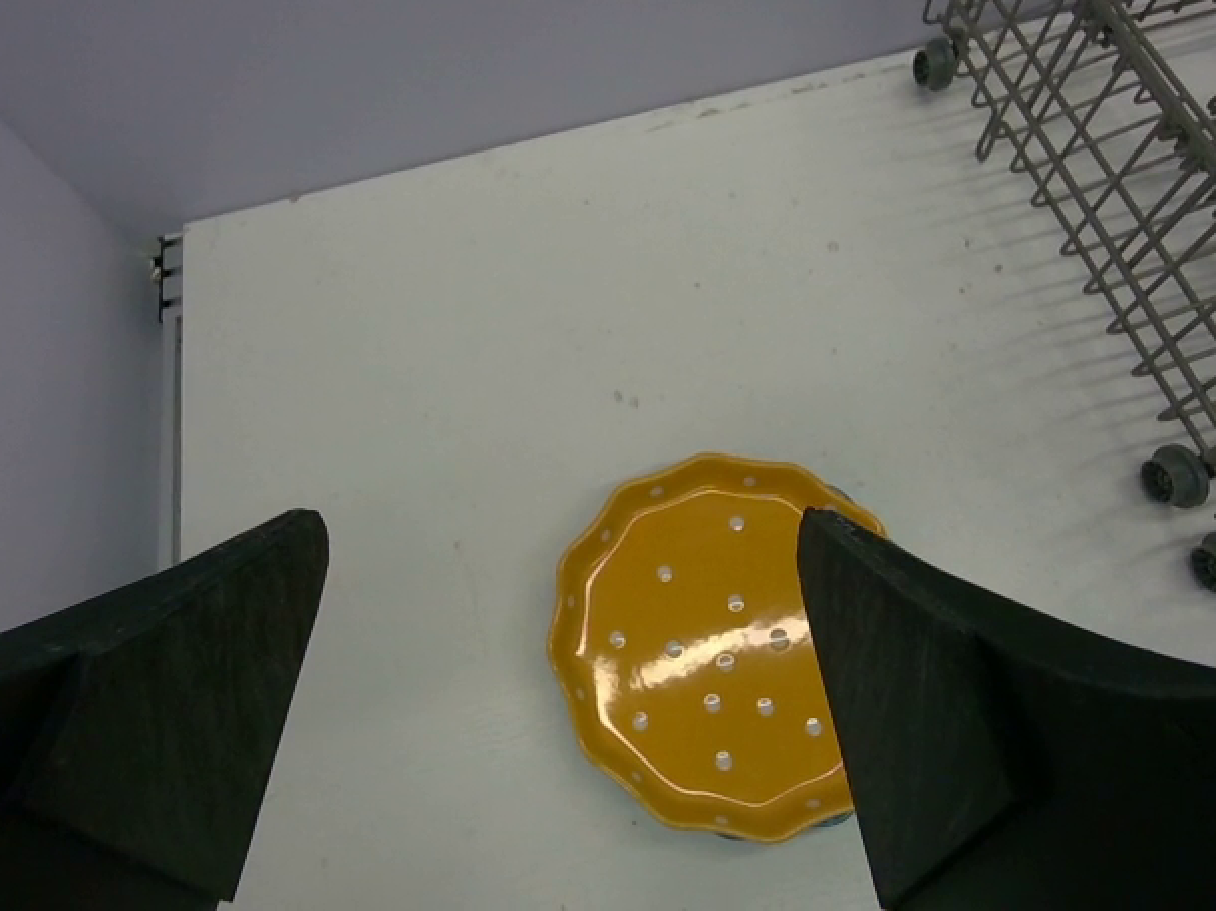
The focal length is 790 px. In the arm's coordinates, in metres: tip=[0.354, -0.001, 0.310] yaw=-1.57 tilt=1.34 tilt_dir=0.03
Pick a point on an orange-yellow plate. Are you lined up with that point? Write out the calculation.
Orange-yellow plate: at (679, 645)
Spot straight below the gripper: (635, 710)
Offset right in the image ≈ 0.023 m
Offset up in the image ≈ 0.033 m
Image right, in the arm's axes = (cos(yaw), sin(yaw)) = (cos(-1.57), sin(-1.57)) = (0.001, -1.000)
Image up, in the arm's axes = (-sin(yaw), cos(yaw)) = (1.000, 0.001)
Move = offset right × image right + offset up × image up = 0.023 × (0.001, -1.000) + 0.033 × (1.000, 0.001) = (0.033, -0.023) m
Target = tip + move = (0.354, -0.001) + (0.033, -0.023) = (0.387, -0.024) m
Distance to move = √(0.033² + (-0.023)²) = 0.040 m
Lined up (within 0.02 m)? 0.040 ≥ 0.02, so no
